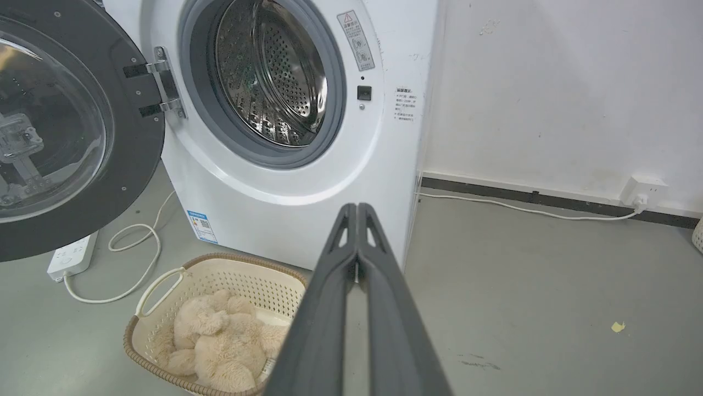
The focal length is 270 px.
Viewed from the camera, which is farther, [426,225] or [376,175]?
[426,225]

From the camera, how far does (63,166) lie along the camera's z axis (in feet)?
1.46

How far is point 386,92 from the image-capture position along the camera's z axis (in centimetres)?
39.6

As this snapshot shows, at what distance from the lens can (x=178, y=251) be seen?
0.81 metres

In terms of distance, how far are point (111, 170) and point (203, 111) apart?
204mm

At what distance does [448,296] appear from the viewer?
2.203ft

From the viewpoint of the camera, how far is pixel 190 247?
82.6 centimetres

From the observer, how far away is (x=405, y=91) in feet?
1.27

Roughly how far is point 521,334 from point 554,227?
44.9cm

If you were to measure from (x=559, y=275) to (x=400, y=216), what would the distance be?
53.2cm

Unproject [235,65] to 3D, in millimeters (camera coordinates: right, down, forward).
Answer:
(-260, -294, 613)

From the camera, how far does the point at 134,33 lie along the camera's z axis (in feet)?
1.60

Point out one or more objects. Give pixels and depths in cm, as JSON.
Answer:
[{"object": "wall socket", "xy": [642, 190], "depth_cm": 78.6}, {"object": "white power strip", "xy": [71, 256], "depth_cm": 77.1}, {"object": "white wall", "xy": [550, 82], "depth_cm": 75.7}]

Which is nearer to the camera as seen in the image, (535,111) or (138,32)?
(138,32)

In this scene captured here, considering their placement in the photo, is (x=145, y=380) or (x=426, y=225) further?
(x=426, y=225)

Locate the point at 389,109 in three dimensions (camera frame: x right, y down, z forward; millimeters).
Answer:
(59, -129, 409)

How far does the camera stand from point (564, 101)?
770 mm

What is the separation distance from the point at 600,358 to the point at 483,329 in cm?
23.3
